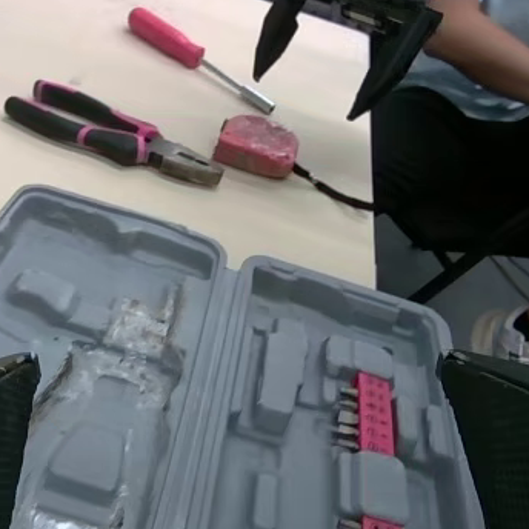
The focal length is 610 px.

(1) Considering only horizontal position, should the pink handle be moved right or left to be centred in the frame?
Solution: right
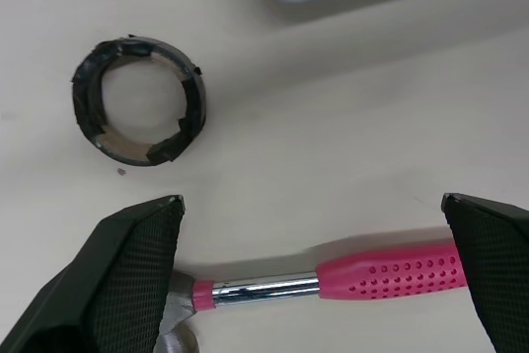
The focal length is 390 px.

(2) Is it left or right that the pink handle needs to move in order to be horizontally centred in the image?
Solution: left
